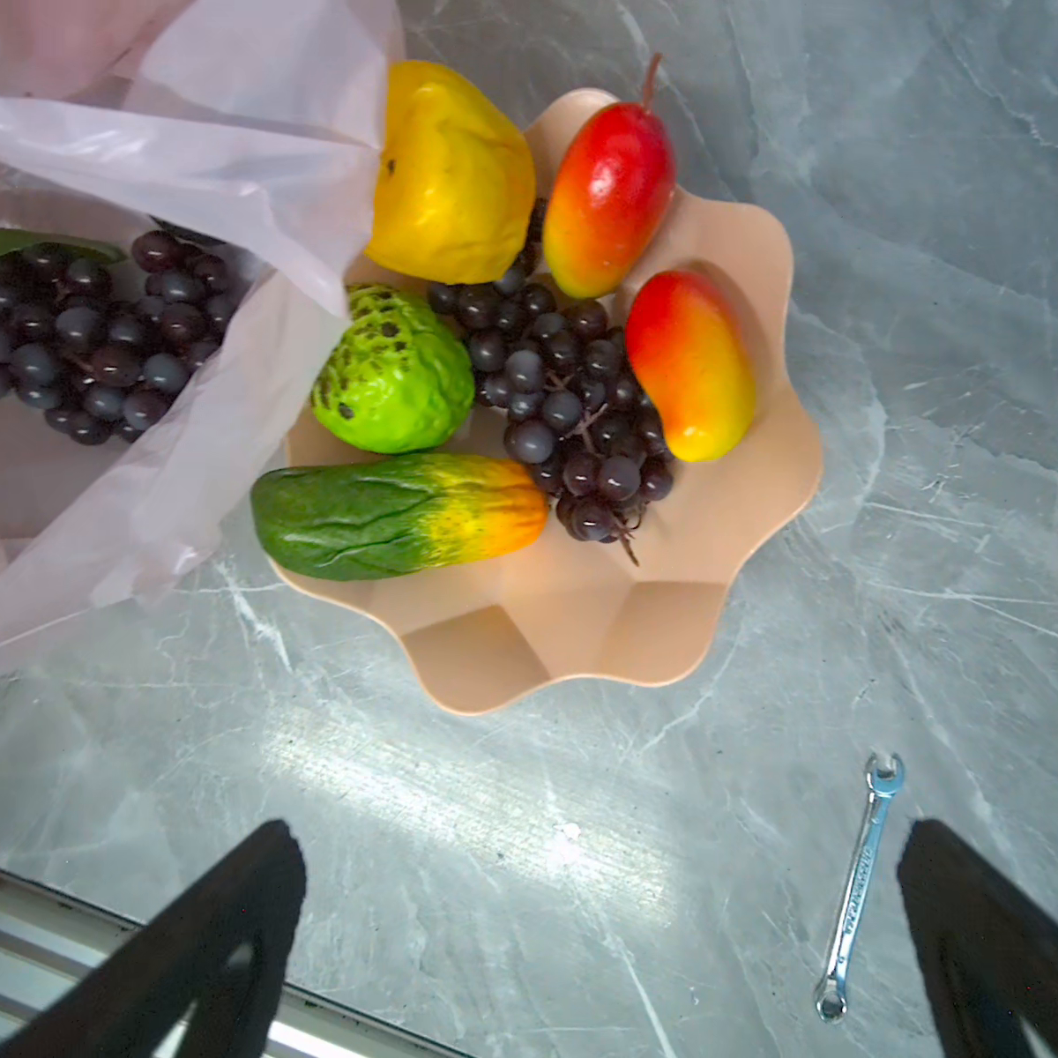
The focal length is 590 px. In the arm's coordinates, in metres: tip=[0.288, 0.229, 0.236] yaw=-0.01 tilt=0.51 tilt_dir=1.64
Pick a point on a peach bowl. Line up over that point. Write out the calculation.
Peach bowl: at (607, 642)
Spot straight below the gripper: (619, 652)
Gap right in the image ≈ -0.006 m
Gap up in the image ≈ 0.003 m
Image right, in the arm's axes = (cos(yaw), sin(yaw)) = (cos(-0.01), sin(-0.01)) = (1.000, -0.010)
Image up, in the arm's axes = (-sin(yaw), cos(yaw)) = (0.010, 1.000)
Move = gap right × image right + gap up × image up = -0.006 × (1.000, -0.010) + 0.003 × (0.010, 1.000) = (-0.006, 0.003) m
New position = tip + move = (0.288, 0.229) + (-0.006, 0.003) = (0.282, 0.232) m
Distance to move = √((-0.006)² + 0.003²) = 0.007 m
Lined up before moving (within 0.02 m)? 0.007 < 0.02, so yes
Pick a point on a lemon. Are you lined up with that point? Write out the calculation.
Lemon: at (446, 175)
Spot straight below the gripper: (619, 652)
Gap right in the image ≈ -0.058 m
Gap up in the image ≈ 0.164 m
Image right, in the arm's axes = (cos(yaw), sin(yaw)) = (cos(-0.01), sin(-0.01)) = (1.000, -0.010)
Image up, in the arm's axes = (-sin(yaw), cos(yaw)) = (0.010, 1.000)
Move = gap right × image right + gap up × image up = -0.058 × (1.000, -0.010) + 0.164 × (0.010, 1.000) = (-0.056, 0.165) m
New position = tip + move = (0.288, 0.229) + (-0.056, 0.165) = (0.232, 0.394) m
Distance to move = √((-0.056)² + 0.165²) = 0.174 m
Lined up (within 0.02 m)? 0.174 ≥ 0.02, so no
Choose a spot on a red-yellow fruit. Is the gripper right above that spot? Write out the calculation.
Red-yellow fruit: at (607, 197)
Spot straight below the gripper: (619, 652)
Gap right in the image ≈ -0.003 m
Gap up in the image ≈ 0.173 m
Image right, in the arm's axes = (cos(yaw), sin(yaw)) = (cos(-0.01), sin(-0.01)) = (1.000, -0.010)
Image up, in the arm's axes = (-sin(yaw), cos(yaw)) = (0.010, 1.000)
Move = gap right × image right + gap up × image up = -0.003 × (1.000, -0.010) + 0.173 × (0.010, 1.000) = (-0.001, 0.173) m
New position = tip + move = (0.288, 0.229) + (-0.001, 0.173) = (0.287, 0.402) m
Distance to move = √((-0.001)² + 0.173²) = 0.173 m
Lined up (within 0.02 m)? 0.173 ≥ 0.02, so no
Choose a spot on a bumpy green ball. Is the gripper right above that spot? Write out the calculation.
Bumpy green ball: at (391, 371)
Spot straight below the gripper: (619, 652)
Gap right in the image ≈ -0.089 m
Gap up in the image ≈ 0.109 m
Image right, in the arm's axes = (cos(yaw), sin(yaw)) = (cos(-0.01), sin(-0.01)) = (1.000, -0.010)
Image up, in the arm's axes = (-sin(yaw), cos(yaw)) = (0.010, 1.000)
Move = gap right × image right + gap up × image up = -0.089 × (1.000, -0.010) + 0.109 × (0.010, 1.000) = (-0.088, 0.110) m
New position = tip + move = (0.288, 0.229) + (-0.088, 0.110) = (0.200, 0.339) m
Distance to move = √((-0.088)² + 0.110²) = 0.141 m
Lined up (within 0.02 m)? 0.141 ≥ 0.02, so no
